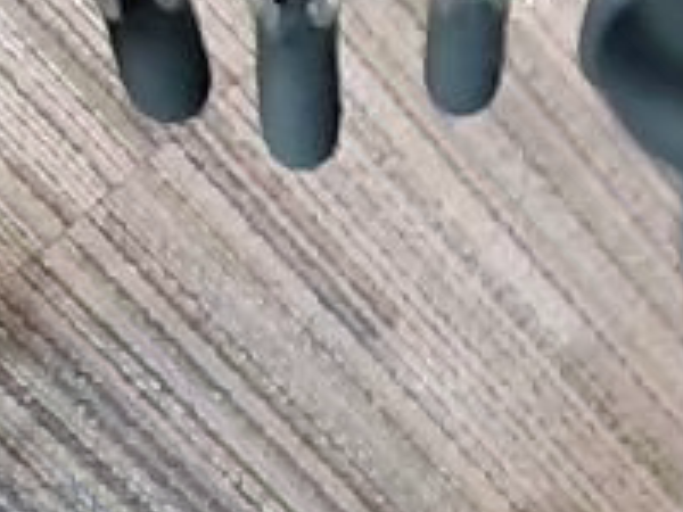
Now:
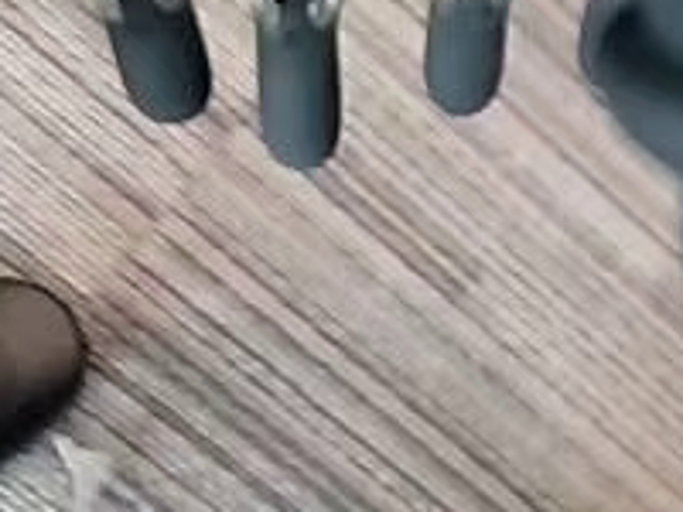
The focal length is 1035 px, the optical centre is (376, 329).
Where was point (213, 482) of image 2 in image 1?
[90, 497]
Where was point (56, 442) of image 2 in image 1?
out of view
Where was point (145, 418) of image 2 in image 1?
[29, 424]
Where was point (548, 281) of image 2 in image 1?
[458, 334]
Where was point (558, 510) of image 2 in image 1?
out of view
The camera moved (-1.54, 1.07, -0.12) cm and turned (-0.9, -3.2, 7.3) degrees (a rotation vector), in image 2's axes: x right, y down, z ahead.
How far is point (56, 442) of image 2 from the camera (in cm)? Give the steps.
In image 1: out of view, so can't triangulate
Depth ≈ 40.7 cm
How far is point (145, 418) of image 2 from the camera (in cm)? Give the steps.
In image 1: (29, 424)
Lens distortion: small
Without the rotation = (29, 424) rotated by (0.9, 3.2, -7.3) degrees = (106, 445)
Parallax in x = 106 - 145 = -39 px
Pixels from centre = 106 - 376 = -270 px
Depth = (focal length * move right - pixels from centre * move ahead) / parallax = (1035 * (-1.54) - (-270) * (-0.12)) / (-39) = (-1593.9 - 32.4) / (-39) = -1626.3 / (-39) = 41.7 cm
